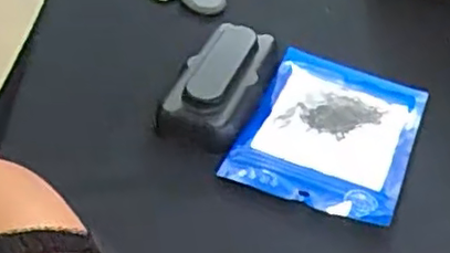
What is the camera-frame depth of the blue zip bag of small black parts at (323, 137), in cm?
44.3
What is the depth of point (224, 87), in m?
0.45
